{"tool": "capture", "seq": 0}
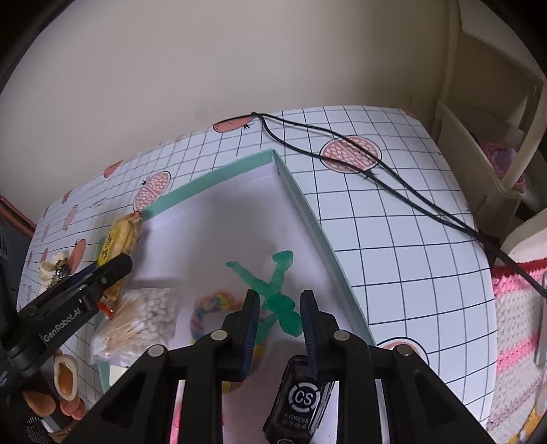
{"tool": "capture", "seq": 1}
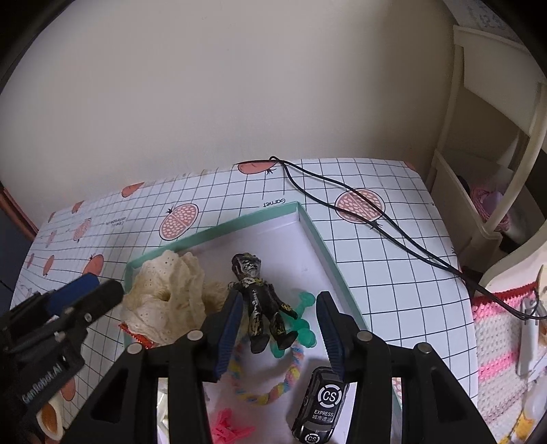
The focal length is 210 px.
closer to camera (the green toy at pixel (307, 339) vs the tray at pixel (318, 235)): The green toy
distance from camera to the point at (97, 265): 271mm
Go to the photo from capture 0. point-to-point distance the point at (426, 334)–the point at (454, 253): 75mm
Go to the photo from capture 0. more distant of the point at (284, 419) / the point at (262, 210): The point at (262, 210)
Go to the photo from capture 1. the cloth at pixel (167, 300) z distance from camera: 157mm
